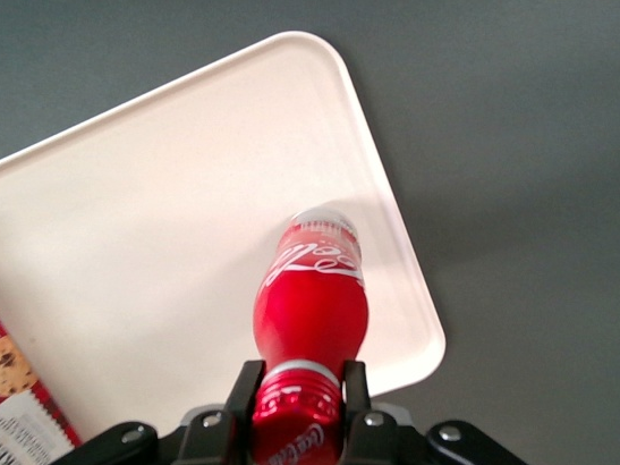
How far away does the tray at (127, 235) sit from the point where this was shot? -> 31.7 cm
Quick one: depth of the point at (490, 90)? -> 27.7 cm
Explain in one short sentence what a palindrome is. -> A palindrome is a word or phrase that reads the same forwards and backwards.
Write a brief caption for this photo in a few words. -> Gripper holding a red Coca-Cola bottle over a tray
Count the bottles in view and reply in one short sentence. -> There is one bottle.
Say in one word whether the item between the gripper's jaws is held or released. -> Held
